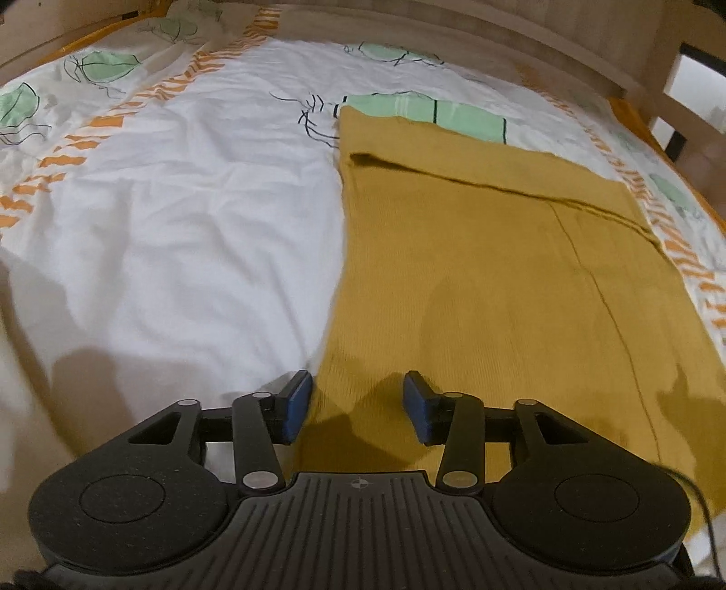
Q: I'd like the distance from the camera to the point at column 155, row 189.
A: 213 millimeters
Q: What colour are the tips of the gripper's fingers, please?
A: The tips of the gripper's fingers are dark blue.
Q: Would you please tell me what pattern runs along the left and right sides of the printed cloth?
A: Rows of short orange stripes
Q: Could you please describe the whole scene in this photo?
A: A piece of fabric with a folded-over far end is laid out on a wrinkled, printed cloth. The cloth appears to line a shallow area with a raised rim around it. A two-fingered gripper reaches in from the bottom of the view, and shadows fall across the fabrics.
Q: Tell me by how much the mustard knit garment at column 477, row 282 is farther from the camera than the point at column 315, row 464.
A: 74 millimeters
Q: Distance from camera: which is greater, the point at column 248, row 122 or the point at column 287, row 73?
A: The point at column 287, row 73
